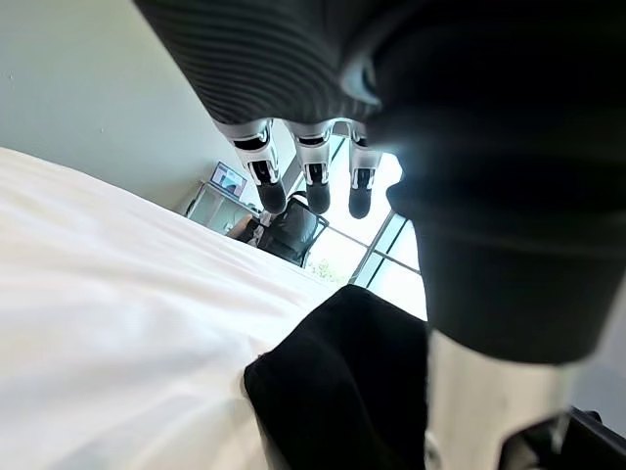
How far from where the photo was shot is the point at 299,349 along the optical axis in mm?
156

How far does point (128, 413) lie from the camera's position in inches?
4.45

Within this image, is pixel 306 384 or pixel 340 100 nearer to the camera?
pixel 340 100

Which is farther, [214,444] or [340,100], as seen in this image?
[214,444]

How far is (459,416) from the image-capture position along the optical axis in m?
0.061

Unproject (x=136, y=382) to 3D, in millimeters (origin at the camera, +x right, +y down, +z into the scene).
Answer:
(-80, 60, 129)

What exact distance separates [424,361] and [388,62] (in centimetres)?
13.1

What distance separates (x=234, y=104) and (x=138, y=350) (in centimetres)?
12.9

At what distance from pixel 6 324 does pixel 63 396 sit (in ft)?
0.144

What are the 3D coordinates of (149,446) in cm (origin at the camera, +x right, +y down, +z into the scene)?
(-6.1, 7.2, 10.5)

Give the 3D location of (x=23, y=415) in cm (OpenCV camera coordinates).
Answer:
(-9.5, 5.5, 9.3)

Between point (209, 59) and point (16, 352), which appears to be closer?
point (209, 59)

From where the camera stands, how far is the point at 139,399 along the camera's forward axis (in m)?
0.122

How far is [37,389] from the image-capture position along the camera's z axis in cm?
10.3

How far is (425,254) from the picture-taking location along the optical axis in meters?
0.061

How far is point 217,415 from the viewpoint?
0.438 feet

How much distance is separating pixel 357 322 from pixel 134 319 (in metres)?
0.127

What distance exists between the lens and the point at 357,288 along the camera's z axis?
0.597 feet

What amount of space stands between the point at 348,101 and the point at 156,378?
0.142m

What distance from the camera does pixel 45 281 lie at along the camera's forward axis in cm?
16.0

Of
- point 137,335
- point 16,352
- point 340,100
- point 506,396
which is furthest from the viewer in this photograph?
point 137,335

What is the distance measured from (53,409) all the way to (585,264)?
0.501ft

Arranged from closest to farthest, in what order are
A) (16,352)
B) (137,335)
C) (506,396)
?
(506,396)
(16,352)
(137,335)
